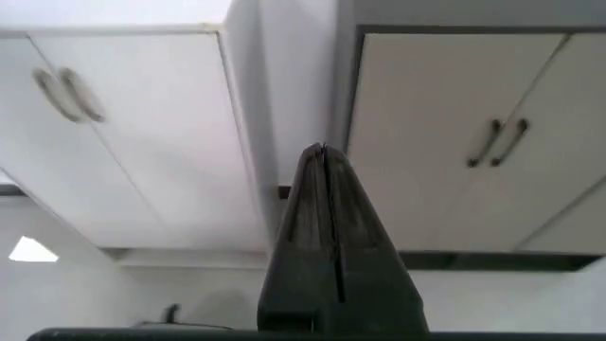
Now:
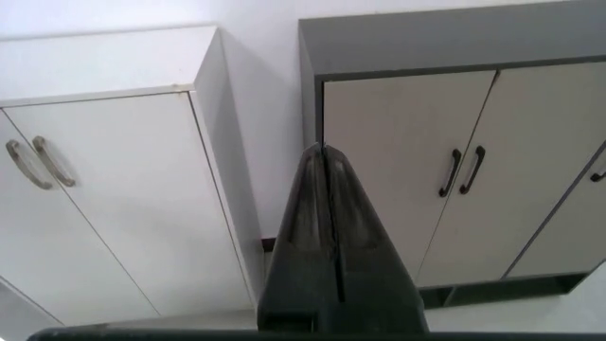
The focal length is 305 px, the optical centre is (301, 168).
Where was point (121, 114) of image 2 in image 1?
[147, 51]
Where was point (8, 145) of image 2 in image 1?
[35, 74]
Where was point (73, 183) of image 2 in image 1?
[99, 118]
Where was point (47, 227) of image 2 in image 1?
[76, 158]
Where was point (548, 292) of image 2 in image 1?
[558, 269]
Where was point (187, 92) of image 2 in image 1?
[216, 32]
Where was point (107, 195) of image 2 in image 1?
[132, 133]
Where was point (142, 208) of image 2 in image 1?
[166, 149]
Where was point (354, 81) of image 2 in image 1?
[400, 35]
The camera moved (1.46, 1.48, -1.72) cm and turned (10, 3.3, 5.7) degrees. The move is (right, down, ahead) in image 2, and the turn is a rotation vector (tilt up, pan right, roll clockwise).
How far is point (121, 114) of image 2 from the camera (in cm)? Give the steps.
In image 1: (147, 51)
Lens distortion: small
Corrected for the turn = (147, 51) rotated by (-10, -3.3, -5.7) degrees = (124, 122)
Disparity in y = 122 - 114 = 8 px, too small to triangulate
Depth: about 48.1 cm
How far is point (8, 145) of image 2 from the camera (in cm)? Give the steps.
In image 1: (35, 74)
Lens distortion: small
Corrected for the turn = (35, 74) rotated by (-10, -3.3, -5.7) degrees = (6, 154)
Disparity in y = 154 - 145 = 9 px, too small to triangulate
Depth: about 48.9 cm
